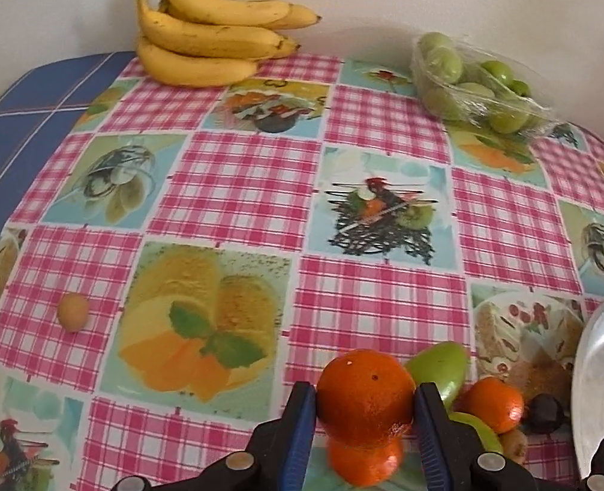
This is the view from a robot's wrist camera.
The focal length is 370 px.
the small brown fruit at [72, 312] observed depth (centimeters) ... 21
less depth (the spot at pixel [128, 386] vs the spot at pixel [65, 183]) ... spot at pixel [128, 386]
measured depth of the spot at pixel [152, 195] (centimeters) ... 30
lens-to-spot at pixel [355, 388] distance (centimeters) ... 11
